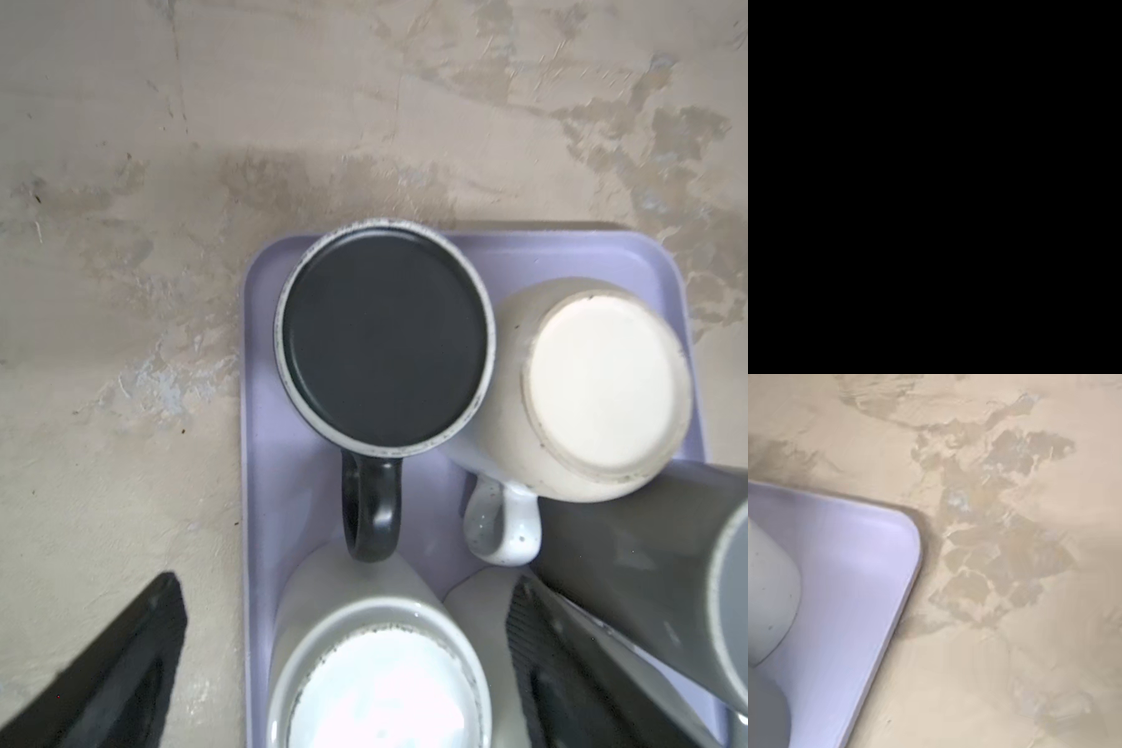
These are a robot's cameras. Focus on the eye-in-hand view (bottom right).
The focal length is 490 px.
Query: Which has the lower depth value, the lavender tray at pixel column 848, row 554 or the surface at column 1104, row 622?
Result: the surface at column 1104, row 622
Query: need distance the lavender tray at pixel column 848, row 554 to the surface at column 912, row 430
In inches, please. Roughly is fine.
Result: 4 inches
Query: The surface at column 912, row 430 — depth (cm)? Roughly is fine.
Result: 40 centimetres
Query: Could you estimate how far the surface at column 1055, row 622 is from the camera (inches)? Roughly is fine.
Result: 11 inches
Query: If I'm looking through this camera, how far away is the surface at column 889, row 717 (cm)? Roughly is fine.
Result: 29 centimetres
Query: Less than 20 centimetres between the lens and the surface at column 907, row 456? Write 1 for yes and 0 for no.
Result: 0
